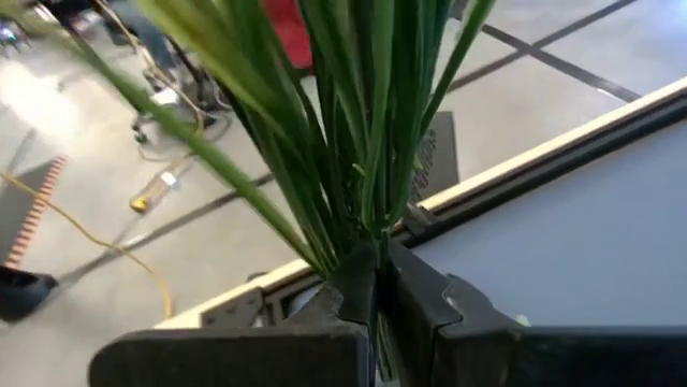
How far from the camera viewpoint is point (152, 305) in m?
1.684

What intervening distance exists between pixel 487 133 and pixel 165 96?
8.766 feet

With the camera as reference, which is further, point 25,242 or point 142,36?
point 142,36

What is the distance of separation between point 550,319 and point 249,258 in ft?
5.116

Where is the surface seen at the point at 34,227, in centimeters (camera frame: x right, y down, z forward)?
(-218.0, 21.3, 240.0)

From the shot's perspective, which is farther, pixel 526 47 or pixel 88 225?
pixel 88 225

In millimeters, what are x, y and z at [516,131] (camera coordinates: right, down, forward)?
(713, -273, 1453)

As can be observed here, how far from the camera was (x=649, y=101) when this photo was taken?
33.3cm

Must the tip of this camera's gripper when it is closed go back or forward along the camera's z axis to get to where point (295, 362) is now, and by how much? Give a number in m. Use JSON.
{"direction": "back", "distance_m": 0.074}

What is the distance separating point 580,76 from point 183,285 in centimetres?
210.0

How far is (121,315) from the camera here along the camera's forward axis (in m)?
1.701

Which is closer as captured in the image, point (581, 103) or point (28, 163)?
point (581, 103)

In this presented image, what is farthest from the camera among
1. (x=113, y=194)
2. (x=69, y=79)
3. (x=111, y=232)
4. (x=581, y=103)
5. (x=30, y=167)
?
(x=69, y=79)

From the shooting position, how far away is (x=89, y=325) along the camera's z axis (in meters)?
1.721

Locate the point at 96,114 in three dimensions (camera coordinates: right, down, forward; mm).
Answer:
(-2499, -819, 3424)

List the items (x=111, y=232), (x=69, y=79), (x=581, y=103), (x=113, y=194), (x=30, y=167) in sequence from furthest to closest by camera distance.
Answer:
(x=69, y=79)
(x=30, y=167)
(x=113, y=194)
(x=111, y=232)
(x=581, y=103)

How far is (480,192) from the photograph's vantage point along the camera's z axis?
33.0cm

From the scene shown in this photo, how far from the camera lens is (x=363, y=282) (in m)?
0.076

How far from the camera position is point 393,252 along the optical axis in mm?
95

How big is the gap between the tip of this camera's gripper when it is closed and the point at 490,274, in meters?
0.213

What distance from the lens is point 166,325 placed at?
35.5cm

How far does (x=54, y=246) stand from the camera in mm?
2172

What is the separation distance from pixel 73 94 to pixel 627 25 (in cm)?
492.8

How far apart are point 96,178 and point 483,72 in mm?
2815

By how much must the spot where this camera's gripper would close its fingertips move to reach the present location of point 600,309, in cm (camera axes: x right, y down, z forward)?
(17.2, 6.1, 13.7)

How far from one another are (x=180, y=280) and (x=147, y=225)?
573 millimetres

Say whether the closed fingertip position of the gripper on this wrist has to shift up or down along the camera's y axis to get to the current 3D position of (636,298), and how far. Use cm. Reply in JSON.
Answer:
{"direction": "down", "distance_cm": 5.3}
